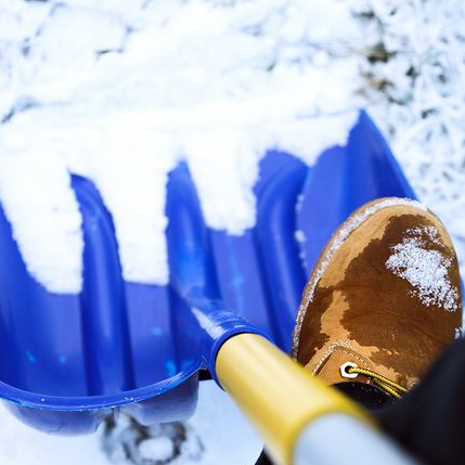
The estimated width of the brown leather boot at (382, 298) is 110mm.
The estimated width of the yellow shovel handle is 34mm.
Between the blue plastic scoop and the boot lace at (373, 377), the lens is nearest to the boot lace.
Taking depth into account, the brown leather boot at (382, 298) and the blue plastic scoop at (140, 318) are 176mm apart.
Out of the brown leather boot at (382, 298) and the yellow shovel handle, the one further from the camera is the brown leather boot.
